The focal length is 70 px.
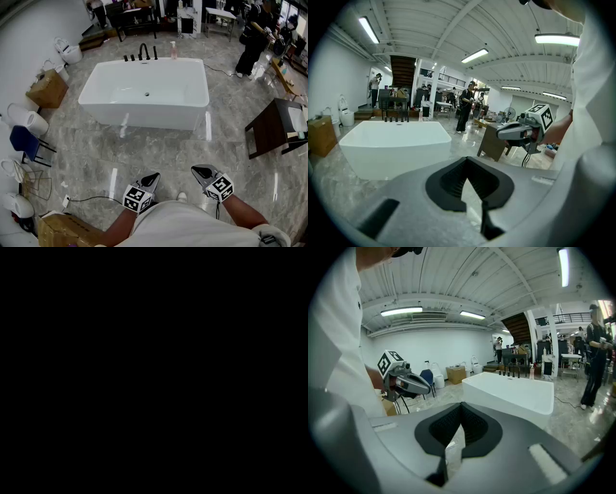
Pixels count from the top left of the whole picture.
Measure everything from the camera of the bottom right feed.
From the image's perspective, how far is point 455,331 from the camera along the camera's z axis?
3.582 meters

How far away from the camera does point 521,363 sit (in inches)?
112.56

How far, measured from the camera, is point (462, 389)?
2393 mm

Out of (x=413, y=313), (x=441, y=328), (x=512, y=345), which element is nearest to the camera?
(x=413, y=313)

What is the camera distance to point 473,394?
1.212 metres

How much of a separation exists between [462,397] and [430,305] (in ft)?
10.118

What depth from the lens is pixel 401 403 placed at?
1756mm

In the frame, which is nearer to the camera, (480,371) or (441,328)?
(441,328)

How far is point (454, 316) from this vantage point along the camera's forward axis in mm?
2881

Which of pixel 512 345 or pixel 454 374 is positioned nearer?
pixel 454 374

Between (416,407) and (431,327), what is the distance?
10.317 ft

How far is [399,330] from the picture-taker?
90.15 inches

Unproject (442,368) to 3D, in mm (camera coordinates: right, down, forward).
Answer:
(-936, 2, 3413)

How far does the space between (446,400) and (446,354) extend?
226.2 centimetres

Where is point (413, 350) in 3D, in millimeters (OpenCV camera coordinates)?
(-2084, -787, 2745)

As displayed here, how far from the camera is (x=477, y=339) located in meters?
4.283

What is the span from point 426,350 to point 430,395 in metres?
1.934
